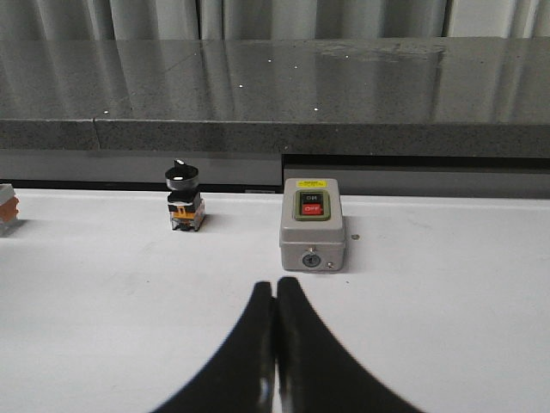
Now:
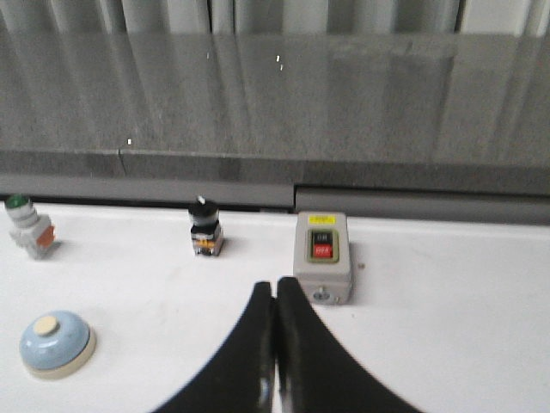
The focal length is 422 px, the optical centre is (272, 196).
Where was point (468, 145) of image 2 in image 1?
[465, 111]
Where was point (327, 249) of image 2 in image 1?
[317, 208]
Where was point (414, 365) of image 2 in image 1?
[419, 327]
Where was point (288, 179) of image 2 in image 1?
[275, 148]
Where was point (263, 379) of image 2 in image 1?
on the gripper
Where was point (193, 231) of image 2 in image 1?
[170, 200]
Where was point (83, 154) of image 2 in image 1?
[55, 122]
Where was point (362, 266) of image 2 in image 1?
[356, 237]
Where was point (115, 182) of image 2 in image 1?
[89, 160]
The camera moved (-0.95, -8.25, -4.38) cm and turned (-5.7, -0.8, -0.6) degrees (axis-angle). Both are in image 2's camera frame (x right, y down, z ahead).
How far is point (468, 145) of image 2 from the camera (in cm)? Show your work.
In image 1: (465, 111)
Lens distortion: small
Corrected for the turn = (465, 111) rotated by (5.7, 0.8, 0.6) degrees = (478, 68)
Shift in y = 68 - 145 = -77 px
Pixels from centre = 68 - 196 = -128 px
Depth = (focal length × move down - pixels from centre × move ahead) / shift = (422 × (-8.25) - (-128) × (-4.38)) / (-77) = (-3481.5 - 560.64) / (-77) = -4042.14 / (-77) = 52.5 cm
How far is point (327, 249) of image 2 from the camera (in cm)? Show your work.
In image 1: (317, 208)
Lens distortion: small
Corrected for the turn = (317, 208) rotated by (5.7, 0.8, 0.6) degrees = (323, 166)
Shift in y = 166 - 249 = -83 px
Pixels from centre = 166 - 196 = -30 px
Depth = (focal length × move down - pixels from centre × move ahead) / shift = (422 × (-8.25) - (-30) × (-4.38)) / (-83) = (-3481.5 - 131.4) / (-83) = -3612.9 / (-83) = 43.5 cm
